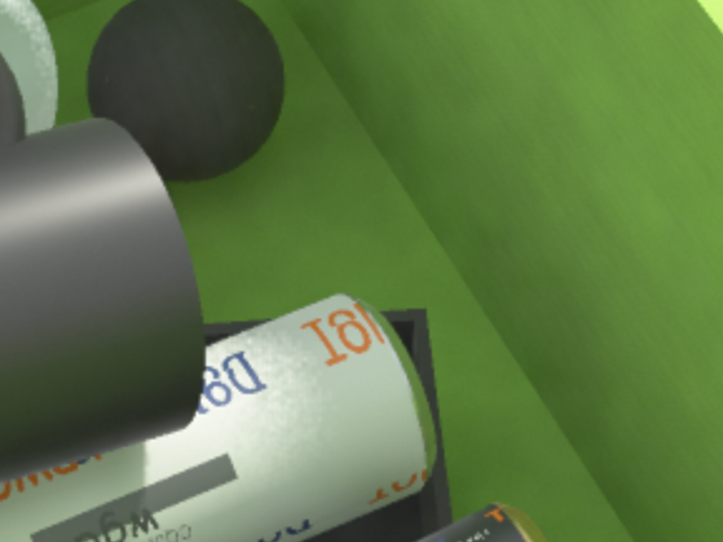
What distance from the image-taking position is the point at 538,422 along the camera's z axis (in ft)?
2.82

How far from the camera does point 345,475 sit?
0.75 m

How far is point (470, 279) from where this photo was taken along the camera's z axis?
88.1cm

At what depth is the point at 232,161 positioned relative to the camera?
883 mm
